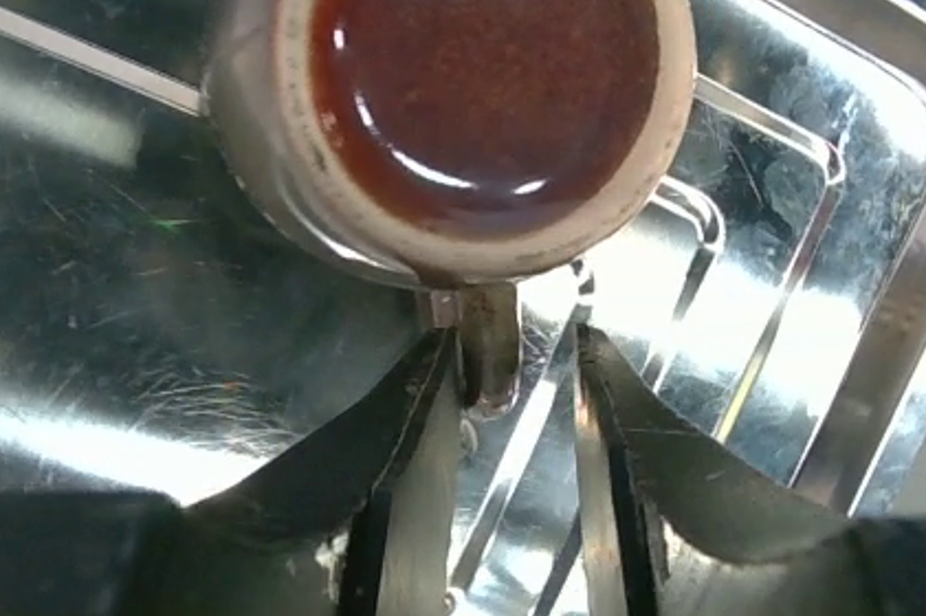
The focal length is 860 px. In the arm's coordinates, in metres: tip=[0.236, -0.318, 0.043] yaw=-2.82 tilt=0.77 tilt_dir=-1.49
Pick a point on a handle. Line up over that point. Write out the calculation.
Handle: pixel (487, 335)
Going straight down, the gripper lands at: (513, 351)
Offset right in the image ~ -0.006 m
Offset up in the image ~ 0.005 m
Image right, in the arm's axes = (cos(yaw), sin(yaw)) = (cos(-2.82), sin(-2.82)) = (-0.949, -0.316)
Image up, in the arm's axes = (-sin(yaw), cos(yaw)) = (0.316, -0.949)
Move = offset right * image right + offset up * image up = -0.006 * (-0.949, -0.316) + 0.005 * (0.316, -0.949) = (0.007, -0.003) m
New position = tip + move = (0.236, -0.318) + (0.007, -0.003) = (0.243, -0.321) m
Distance to move = sqrt(0.007**2 + (-0.003)**2) = 0.008 m
Lined up before the move (within 0.02 m)? 0.008 < 0.02, so yes
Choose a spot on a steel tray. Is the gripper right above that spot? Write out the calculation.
Steel tray: pixel (891, 218)
Going straight down, the gripper lands at: (513, 351)
Offset right in the image ~ 0.096 m
Offset up in the image ~ 0.017 m
Image right, in the arm's axes = (cos(yaw), sin(yaw)) = (cos(-2.82), sin(-2.82)) = (-0.949, -0.316)
Image up, in the arm's axes = (-sin(yaw), cos(yaw)) = (0.316, -0.949)
Move = offset right * image right + offset up * image up = 0.096 * (-0.949, -0.316) + 0.017 * (0.316, -0.949) = (-0.086, -0.046) m
New position = tip + move = (0.236, -0.318) + (-0.086, -0.046) = (0.150, -0.364) m
Distance to move = sqrt((-0.086)**2 + (-0.046)**2) = 0.098 m
Lined up (within 0.02 m)? 0.098 >= 0.02, so no
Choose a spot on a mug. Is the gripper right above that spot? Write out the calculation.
Mug: pixel (478, 42)
Going straight down, the gripper lands at: (513, 351)
Offset right in the image ~ -0.014 m
Offset up in the image ~ 0.048 m
Image right, in the arm's axes = (cos(yaw), sin(yaw)) = (cos(-2.82), sin(-2.82)) = (-0.949, -0.316)
Image up, in the arm's axes = (-sin(yaw), cos(yaw)) = (0.316, -0.949)
Move = offset right * image right + offset up * image up = -0.014 * (-0.949, -0.316) + 0.048 * (0.316, -0.949) = (0.028, -0.041) m
New position = tip + move = (0.236, -0.318) + (0.028, -0.041) = (0.264, -0.359) m
Distance to move = sqrt(0.028**2 + (-0.041)**2) = 0.050 m
Lined up (within 0.02 m)? 0.050 >= 0.02, so no
